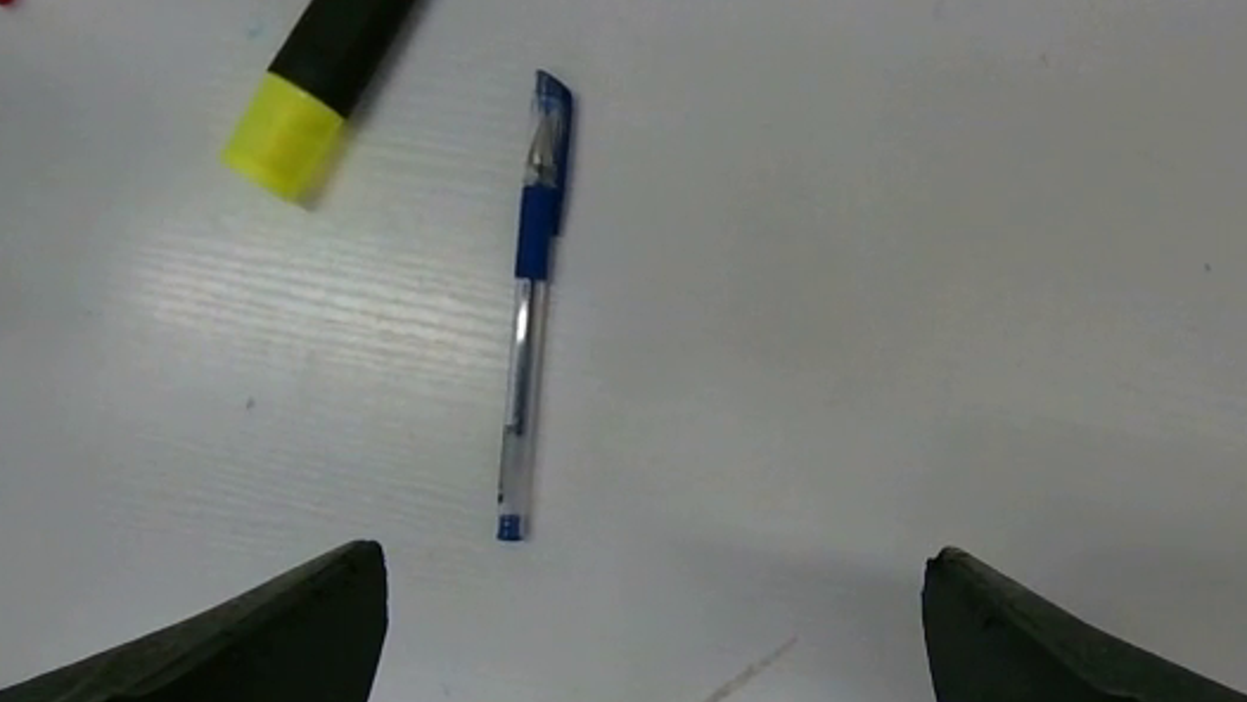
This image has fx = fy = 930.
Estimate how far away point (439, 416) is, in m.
0.302
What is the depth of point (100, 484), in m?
0.303
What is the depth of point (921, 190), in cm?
30.0
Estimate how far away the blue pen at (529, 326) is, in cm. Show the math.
Actual size ≈ 14.6 cm
Edge pixels: (505, 541), (557, 82)
Apparent size = √((557 − 505)² + (541 − 82)²) = 462 px
Distance = focal length × actual size / apparent size = 930 × 14.6 / 462 = 29.4 cm
